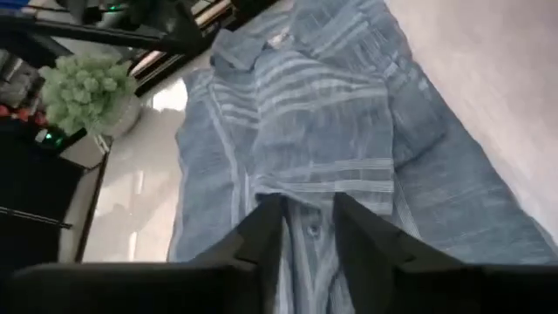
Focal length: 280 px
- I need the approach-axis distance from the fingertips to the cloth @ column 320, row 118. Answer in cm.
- 19.4 cm.
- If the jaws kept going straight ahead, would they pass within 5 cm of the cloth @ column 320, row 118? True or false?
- True.
